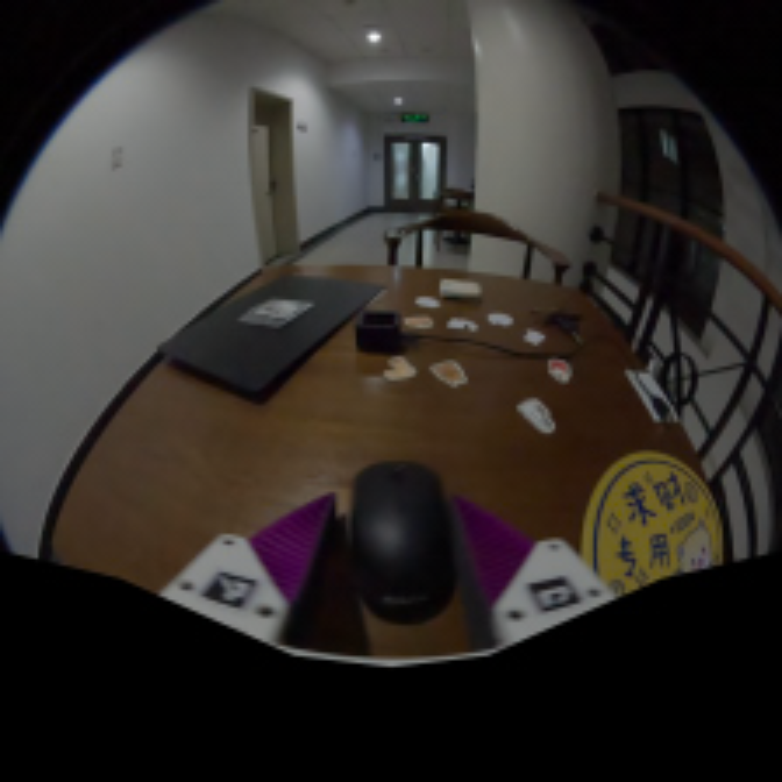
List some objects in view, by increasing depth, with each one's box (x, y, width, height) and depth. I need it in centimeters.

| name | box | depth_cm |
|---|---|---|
| small paper sticker | [517, 398, 38, 35] | 27.0 |
| small paper sticker | [429, 360, 39, 28] | 32.5 |
| small paper sticker | [384, 356, 31, 25] | 32.8 |
| small paper sticker | [548, 360, 25, 24] | 33.3 |
| black box with cable | [356, 311, 45, 42] | 33.7 |
| black laptop | [161, 276, 223, 122] | 34.7 |
| white rectangular box | [440, 279, 42, 21] | 47.3 |
| wooden chair | [384, 209, 185, 77] | 112.4 |

